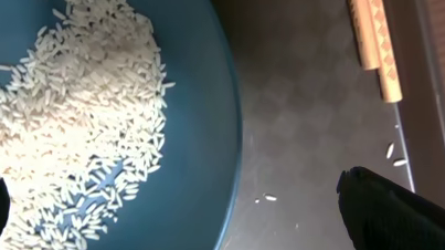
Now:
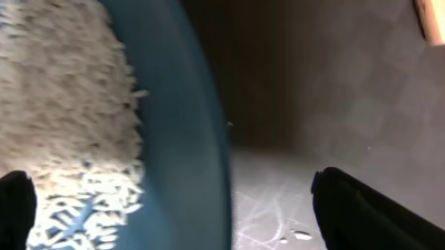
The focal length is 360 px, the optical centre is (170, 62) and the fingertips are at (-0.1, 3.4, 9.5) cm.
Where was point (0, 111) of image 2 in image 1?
[63, 89]
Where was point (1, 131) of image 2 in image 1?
[64, 104]
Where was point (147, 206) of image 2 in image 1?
[163, 167]
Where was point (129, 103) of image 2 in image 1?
[160, 91]
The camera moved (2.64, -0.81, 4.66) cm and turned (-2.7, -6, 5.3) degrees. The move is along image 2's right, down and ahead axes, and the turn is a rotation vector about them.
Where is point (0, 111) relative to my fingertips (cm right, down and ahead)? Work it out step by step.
Match in image 1: (63, 89)
Lens distortion: small
Corrected for the turn = (63, 89) rotated by (2.7, 6, -5.3) degrees = (105, 79)
Disparity in x = 105 - 0 = 105 px
Pixels from centre = 105 - 170 = -65 px
Depth = (focal length × move right - pixels from centre × move ahead) / disparity = (360 × 2.64 - (-65) × 4.66) / 105 = (950.4 - (-302.9)) / 105 = 1253.3 / 105 = 11.9 cm
Right of the camera = (x - centre x) × depth / focal length = (0 - 170) × 11.9 / 360 = -5.6 cm
Down from the camera = (y - centre y) × depth / focal length = (111 - 62) × 11.9 / 360 = 1.6 cm
From the fingertips = (right, down, depth) - fingertips = (-5.6, 1.6, 11.9) - (-0.1, 3.4, 9.5) = (-5.5, -1.8, 2.4) cm
Is that point where the fingertips would close? no
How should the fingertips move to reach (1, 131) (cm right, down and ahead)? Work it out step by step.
Match in image 1: (64, 104)
Lens distortion: small
Corrected for the turn = (64, 104) rotated by (2.7, 6, -5.3) degrees = (108, 94)
Disparity in x = 108 - 1 = 107 px
Pixels from centre = 108 - 170 = -62 px
Depth = (focal length × move right - pixels from centre × move ahead) / disparity = (360 × 2.64 - (-62) × 4.66) / 107 = (950.4 - (-288.92)) / 107 = 1239.32 / 107 = 11.6 cm
Right of the camera = (x - centre x) × depth / focal length = (1 - 170) × 11.6 / 360 = -5.4 cm
Down from the camera = (y - centre y) × depth / focal length = (131 - 62) × 11.6 / 360 = 2.2 cm
From the fingertips = (right, down, depth) - fingertips = (-5.4, 2.2, 11.6) - (-0.1, 3.4, 9.5) = (-5.3, -1.2, 2.1) cm
Is that point where the fingertips would close? no
